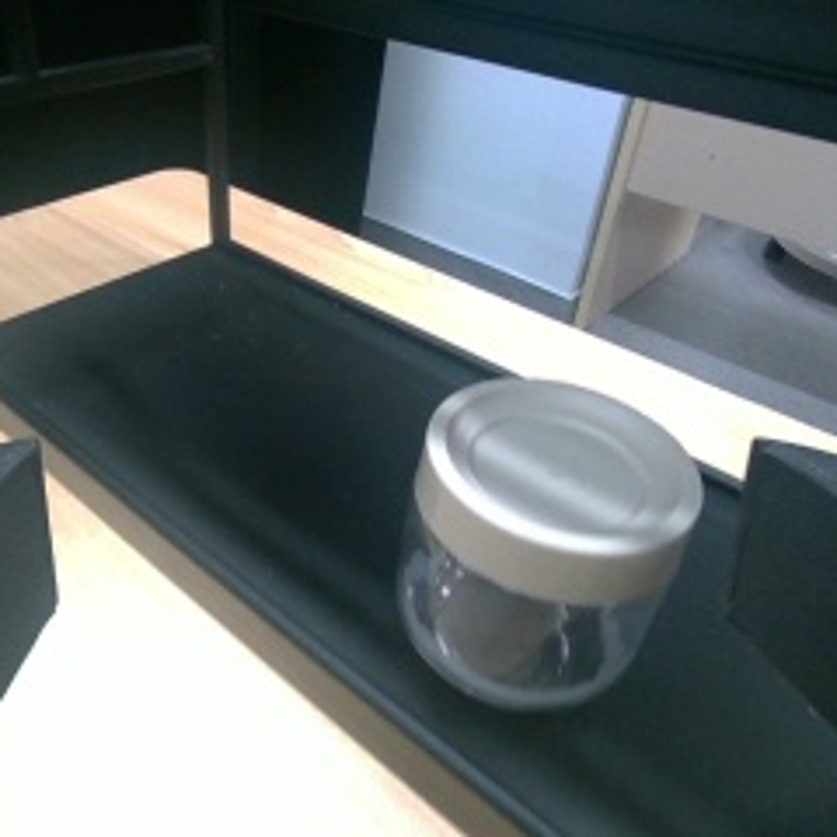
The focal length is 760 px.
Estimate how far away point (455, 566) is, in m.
0.214
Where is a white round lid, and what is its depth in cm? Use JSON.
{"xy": [556, 479], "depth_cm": 21.5}
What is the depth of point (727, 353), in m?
1.631
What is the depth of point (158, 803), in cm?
23.2
